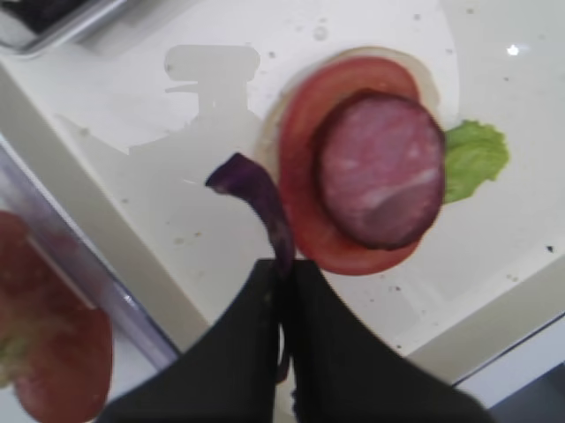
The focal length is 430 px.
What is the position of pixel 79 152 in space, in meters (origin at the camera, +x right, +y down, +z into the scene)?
(-0.088, -0.016, 0.187)

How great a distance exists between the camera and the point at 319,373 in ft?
0.21

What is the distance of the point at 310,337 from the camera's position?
78 millimetres

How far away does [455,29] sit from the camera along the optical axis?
0.640 feet

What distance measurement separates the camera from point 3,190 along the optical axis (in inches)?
6.75

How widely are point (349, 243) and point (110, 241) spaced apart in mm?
102

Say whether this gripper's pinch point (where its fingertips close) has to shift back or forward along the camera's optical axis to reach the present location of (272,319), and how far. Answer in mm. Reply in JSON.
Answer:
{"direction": "back", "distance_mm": 35}

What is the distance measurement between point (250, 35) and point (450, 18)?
8.9cm

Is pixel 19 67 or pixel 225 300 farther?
pixel 225 300

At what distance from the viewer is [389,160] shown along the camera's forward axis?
0.554 ft

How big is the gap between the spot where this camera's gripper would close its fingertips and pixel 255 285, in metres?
0.02

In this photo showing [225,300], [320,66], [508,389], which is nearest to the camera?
[320,66]

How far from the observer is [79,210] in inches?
7.14

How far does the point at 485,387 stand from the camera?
0.760 ft

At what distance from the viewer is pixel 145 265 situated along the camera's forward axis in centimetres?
19.7

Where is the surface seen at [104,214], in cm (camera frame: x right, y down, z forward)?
(-7.8, 1.0, 19.0)

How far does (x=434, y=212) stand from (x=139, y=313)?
0.14 metres

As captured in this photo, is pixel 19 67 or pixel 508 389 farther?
pixel 508 389

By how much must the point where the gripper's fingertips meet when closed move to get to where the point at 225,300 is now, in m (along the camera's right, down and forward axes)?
(-0.030, 0.027, 0.095)

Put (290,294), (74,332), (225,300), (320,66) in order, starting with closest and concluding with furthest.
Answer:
(290,294), (74,332), (320,66), (225,300)

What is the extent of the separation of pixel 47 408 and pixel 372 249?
0.429 ft

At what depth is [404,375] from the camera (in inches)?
2.51

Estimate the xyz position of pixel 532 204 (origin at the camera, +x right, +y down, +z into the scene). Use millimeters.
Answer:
(128, 7, 224)

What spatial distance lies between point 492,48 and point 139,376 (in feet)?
0.77

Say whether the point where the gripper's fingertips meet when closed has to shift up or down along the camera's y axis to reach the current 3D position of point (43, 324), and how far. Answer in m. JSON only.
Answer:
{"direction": "down", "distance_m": 0.021}

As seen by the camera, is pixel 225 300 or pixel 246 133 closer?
pixel 246 133

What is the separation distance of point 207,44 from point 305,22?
42mm
